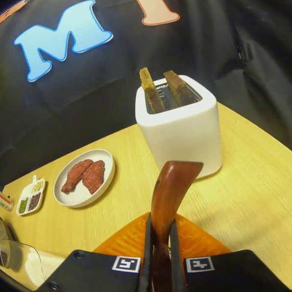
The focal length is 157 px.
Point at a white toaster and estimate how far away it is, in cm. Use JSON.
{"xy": [180, 126], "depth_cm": 19.7}
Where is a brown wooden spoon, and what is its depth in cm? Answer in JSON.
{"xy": [169, 192], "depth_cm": 10.4}
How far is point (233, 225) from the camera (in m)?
0.20
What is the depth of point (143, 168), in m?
0.36
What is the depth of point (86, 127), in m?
0.58
